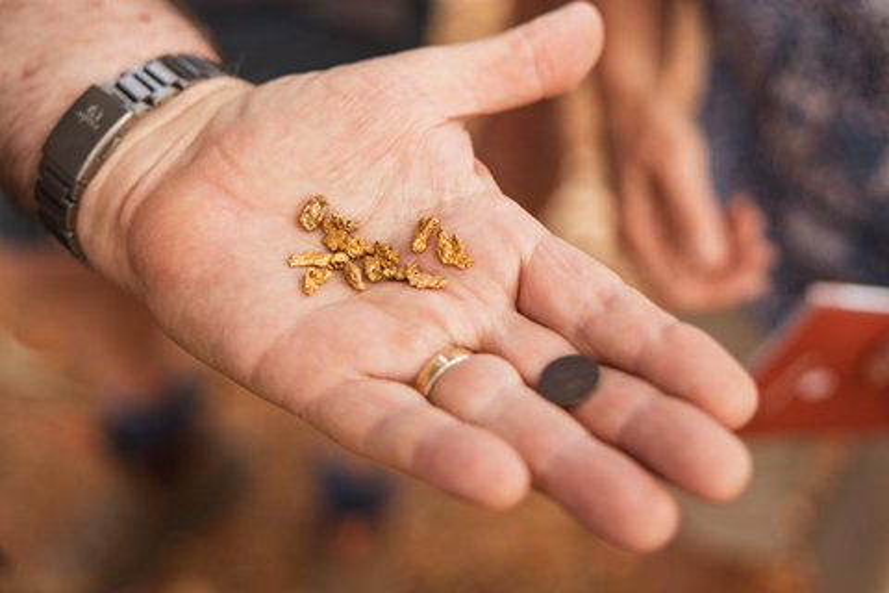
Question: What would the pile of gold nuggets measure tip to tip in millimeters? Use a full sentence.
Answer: The object referred to as the pile of gold nuggets is roughly 52 millimetres long.

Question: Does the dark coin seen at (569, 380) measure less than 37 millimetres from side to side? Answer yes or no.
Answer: yes

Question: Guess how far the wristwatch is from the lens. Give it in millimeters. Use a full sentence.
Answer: The camera is separated from the wristwatch by 382 millimetres.

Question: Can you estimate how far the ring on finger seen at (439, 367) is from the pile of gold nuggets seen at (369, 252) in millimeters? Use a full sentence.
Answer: distance from the pile of gold nuggets seen at (369, 252) to the ring on finger seen at (439, 367) is roughly 54 millimetres

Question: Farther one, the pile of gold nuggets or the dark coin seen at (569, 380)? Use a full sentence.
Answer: Between the pile of gold nuggets and the dark coin seen at (569, 380), the more distant from the lens is the pile of gold nuggets.

